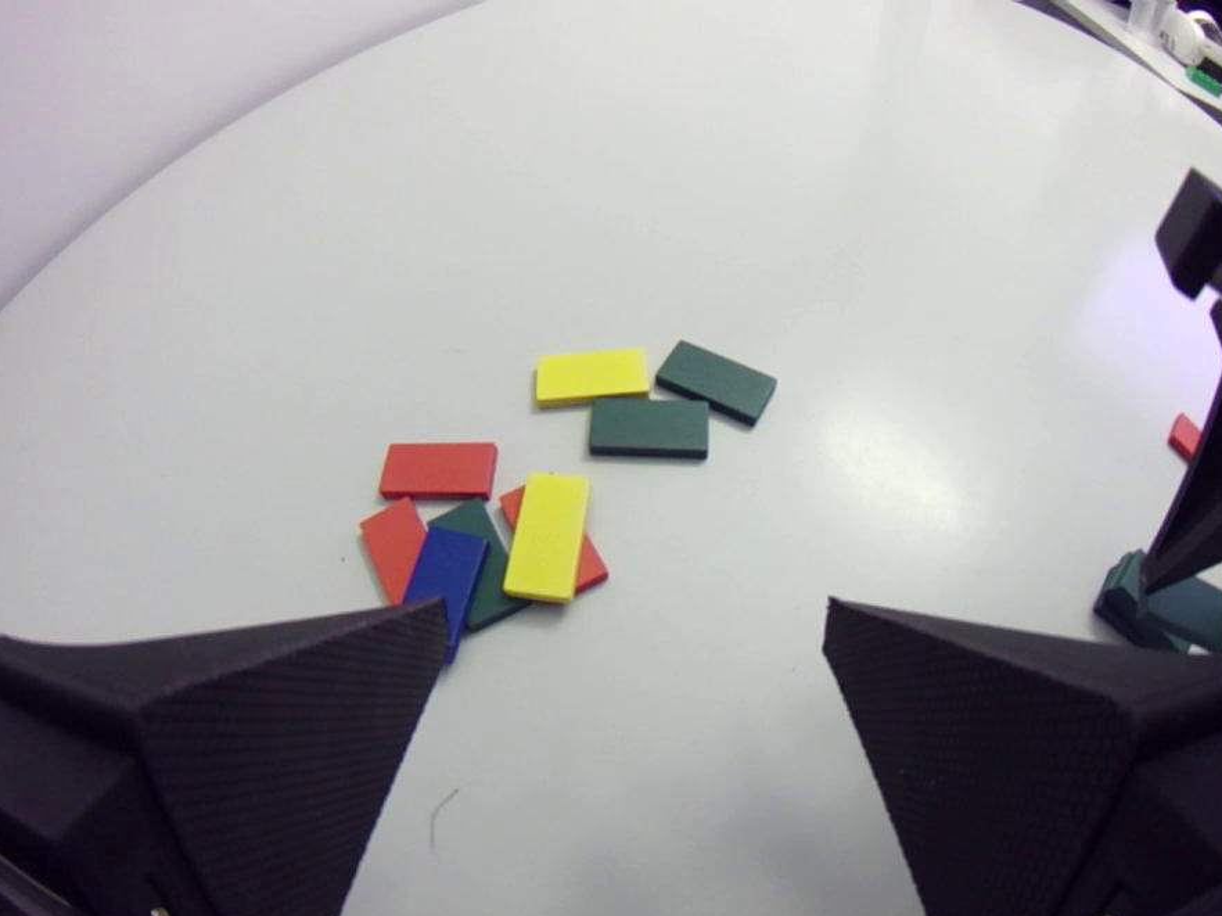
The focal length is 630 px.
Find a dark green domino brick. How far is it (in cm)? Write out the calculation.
Location: (698, 372)
Opposite edges: (666, 359), (766, 404)
Apparent size = √((766 − 666)² + (404 − 359)²) = 110 px
Actual size ≈ 4.1 cm
Distance from the camera = focal length × actual size / apparent size = 630 × 4.1 / 110 = 23.5 cm
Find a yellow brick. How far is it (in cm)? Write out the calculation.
Location: (577, 376)
Opposite edges: (537, 382), (645, 368)
Apparent size = √((645 − 537)² + (382 − 368)²) = 109 px
Actual size ≈ 4.1 cm
Distance from the camera = focal length × actual size / apparent size = 630 × 4.1 / 109 = 23.7 cm
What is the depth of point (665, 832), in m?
0.157
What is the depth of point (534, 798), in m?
0.163
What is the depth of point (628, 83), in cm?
38.2
